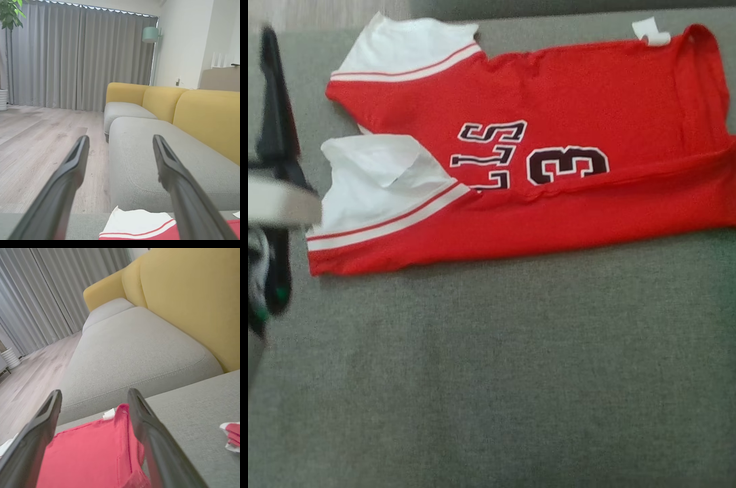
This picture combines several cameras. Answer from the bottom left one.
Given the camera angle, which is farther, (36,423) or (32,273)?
(32,273)

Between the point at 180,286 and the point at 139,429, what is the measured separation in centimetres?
68.9

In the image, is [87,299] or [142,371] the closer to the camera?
[142,371]

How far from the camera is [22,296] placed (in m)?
3.115

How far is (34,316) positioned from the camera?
129.55 inches

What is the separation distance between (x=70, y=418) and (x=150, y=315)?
2.489 ft

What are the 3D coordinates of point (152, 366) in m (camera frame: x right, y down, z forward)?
(0.095, -0.004, 0.510)

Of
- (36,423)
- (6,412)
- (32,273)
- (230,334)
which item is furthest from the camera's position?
(32,273)

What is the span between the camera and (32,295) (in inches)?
123.24

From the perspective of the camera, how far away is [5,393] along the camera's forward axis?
1.851 meters

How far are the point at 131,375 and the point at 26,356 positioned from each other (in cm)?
364.4

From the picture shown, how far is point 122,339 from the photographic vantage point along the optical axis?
2.466 ft

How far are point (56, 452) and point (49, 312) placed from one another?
11.600 ft

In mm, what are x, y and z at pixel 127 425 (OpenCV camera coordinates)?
(14, 104, 295)

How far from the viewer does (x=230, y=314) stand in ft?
1.440

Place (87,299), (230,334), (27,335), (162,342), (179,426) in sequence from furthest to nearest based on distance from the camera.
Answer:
(27,335)
(87,299)
(162,342)
(230,334)
(179,426)

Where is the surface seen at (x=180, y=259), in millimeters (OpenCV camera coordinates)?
(197, -360, 599)

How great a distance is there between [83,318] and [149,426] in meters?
3.590

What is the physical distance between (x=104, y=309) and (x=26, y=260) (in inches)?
85.39

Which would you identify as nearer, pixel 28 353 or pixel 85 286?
pixel 85 286

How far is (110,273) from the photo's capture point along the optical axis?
3142mm

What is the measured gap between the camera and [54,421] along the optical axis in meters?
0.083

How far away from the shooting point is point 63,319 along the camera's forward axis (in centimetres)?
337.9
